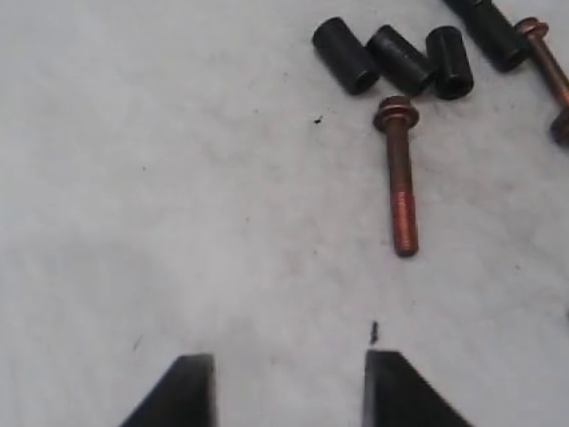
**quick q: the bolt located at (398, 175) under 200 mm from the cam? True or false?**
False

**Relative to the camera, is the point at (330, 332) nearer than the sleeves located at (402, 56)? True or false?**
True

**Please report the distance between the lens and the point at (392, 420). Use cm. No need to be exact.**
Approximately 10 cm

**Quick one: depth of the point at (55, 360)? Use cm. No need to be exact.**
Approximately 21 cm

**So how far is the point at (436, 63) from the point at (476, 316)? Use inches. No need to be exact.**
Approximately 6 in

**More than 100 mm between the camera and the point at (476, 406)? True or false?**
True

